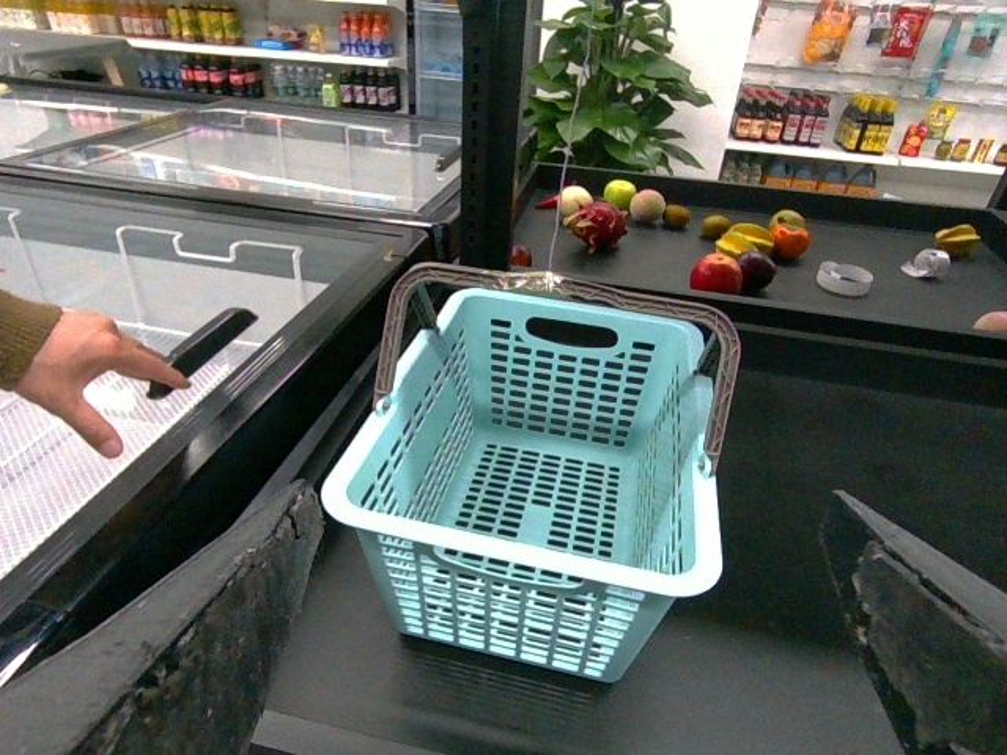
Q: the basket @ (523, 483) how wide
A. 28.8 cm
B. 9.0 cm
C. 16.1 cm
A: A
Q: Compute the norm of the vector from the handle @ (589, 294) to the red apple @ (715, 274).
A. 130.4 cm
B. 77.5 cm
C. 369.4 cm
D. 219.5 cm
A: B
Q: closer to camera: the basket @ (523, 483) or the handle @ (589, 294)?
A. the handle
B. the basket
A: A
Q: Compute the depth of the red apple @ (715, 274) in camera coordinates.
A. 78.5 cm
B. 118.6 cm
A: B
